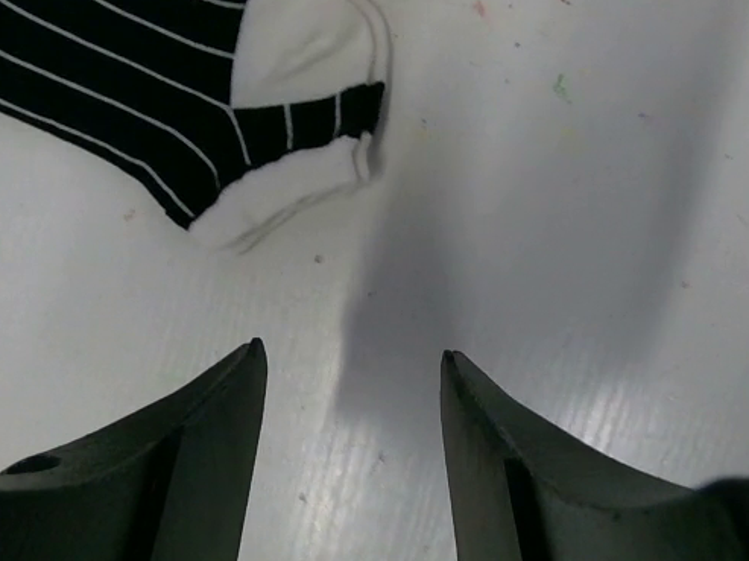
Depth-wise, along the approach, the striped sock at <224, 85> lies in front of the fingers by 4 inches.
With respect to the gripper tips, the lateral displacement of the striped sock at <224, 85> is 2 inches to the left.
